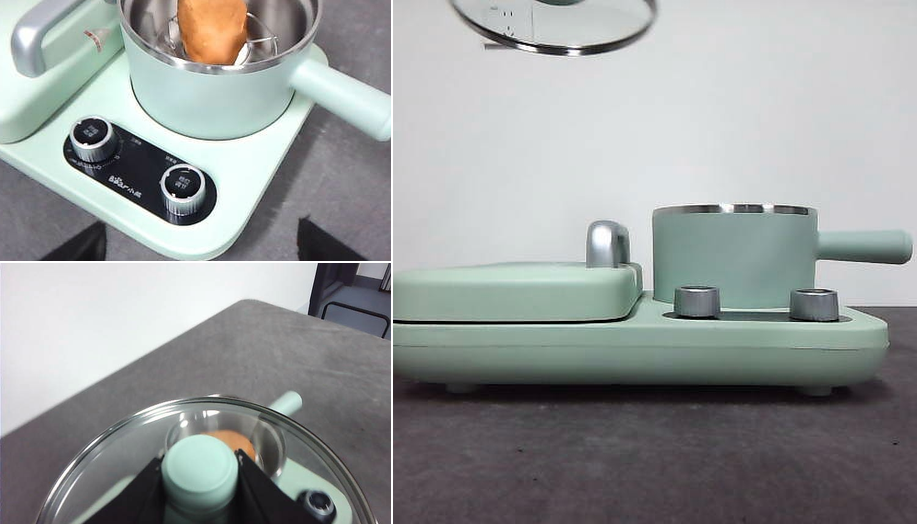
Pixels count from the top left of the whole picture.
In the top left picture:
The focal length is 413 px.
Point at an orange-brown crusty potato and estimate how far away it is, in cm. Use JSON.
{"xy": [212, 16], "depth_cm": 30.8}
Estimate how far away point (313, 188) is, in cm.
38.8
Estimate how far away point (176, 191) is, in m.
0.298
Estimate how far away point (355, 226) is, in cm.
36.7
